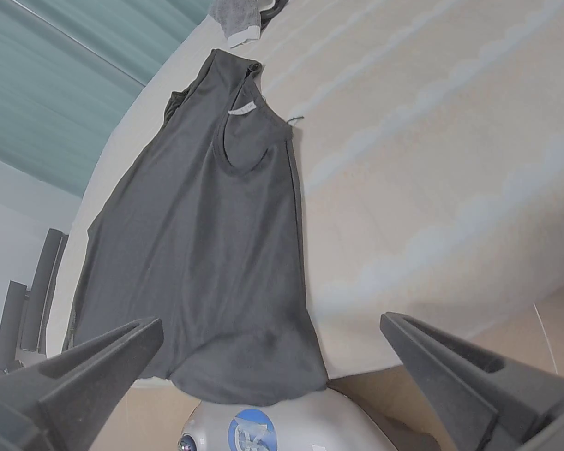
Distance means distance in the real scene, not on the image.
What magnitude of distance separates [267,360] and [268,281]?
0.051 meters

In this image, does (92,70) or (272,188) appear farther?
(92,70)

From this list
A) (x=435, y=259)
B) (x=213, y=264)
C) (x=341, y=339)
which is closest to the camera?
(x=435, y=259)

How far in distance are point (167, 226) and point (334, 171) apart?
0.223 m

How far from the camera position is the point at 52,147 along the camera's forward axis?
159.2 cm

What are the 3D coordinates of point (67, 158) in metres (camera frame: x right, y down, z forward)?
(-2.102, -0.613, 1.750)

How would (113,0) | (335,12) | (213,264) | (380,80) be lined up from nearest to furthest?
1. (380,80)
2. (213,264)
3. (335,12)
4. (113,0)

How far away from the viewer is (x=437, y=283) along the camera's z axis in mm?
106

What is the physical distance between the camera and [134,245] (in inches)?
13.08

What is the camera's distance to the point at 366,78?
0.537 ft

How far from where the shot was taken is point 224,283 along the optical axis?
0.580 ft

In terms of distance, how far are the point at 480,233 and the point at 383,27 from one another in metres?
0.199

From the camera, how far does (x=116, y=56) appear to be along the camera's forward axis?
3.943 ft

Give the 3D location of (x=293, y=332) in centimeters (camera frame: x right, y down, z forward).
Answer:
(0.7, 6.2, 13.5)

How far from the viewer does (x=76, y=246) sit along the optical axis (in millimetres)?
691

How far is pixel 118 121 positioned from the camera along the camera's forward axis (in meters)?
1.643

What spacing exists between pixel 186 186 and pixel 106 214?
0.362 m

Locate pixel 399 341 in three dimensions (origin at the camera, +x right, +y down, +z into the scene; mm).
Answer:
(45, 44, 83)

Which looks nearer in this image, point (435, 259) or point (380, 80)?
point (435, 259)

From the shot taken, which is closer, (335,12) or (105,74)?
(335,12)

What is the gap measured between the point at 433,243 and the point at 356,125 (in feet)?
0.312

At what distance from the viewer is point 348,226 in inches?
5.43

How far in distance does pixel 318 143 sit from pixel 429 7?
0.170 m
